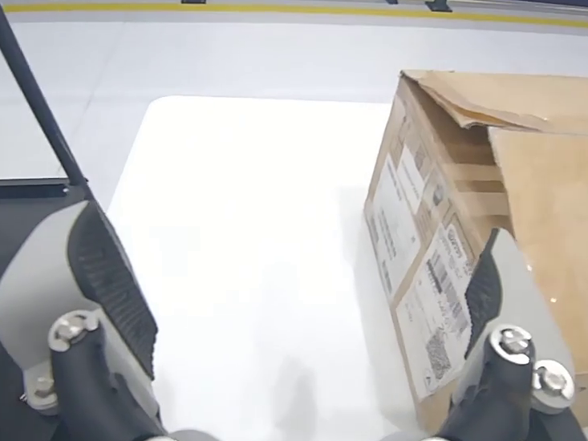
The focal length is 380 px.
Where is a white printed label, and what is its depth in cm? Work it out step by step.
Position in the image: (435, 322)
Edges: (433, 238), (433, 392)
Apparent size = 392 − 238 = 154 px
Actual size ≈ 10.4 cm
Distance from the camera = focal length × actual size / apparent size = 380 × 10.4 / 154 = 25.7 cm
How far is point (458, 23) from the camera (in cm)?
221.0
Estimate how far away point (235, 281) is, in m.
0.359
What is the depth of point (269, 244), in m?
0.387
